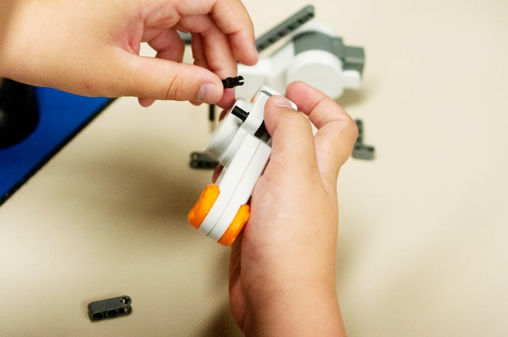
Q: Using depth, how far is point x=412, y=214 from the lego robotics model seen at x=236, y=171?
A: 140mm.
Q: Please report the distance between the lens and the lego robotics model seen at x=236, y=171.
A: 301mm.
Q: How far is point x=412, y=214 from me, looking through this camera?
A: 385mm.
Q: Is point x=312, y=238 less than 700mm from the camera? (yes/no)
A: Yes.
Q: I'd like the distance from the camera to point x=31, y=72.
A: 297mm.
Q: I'd like the distance from the camera to point x=303, y=185.
A: 295mm.
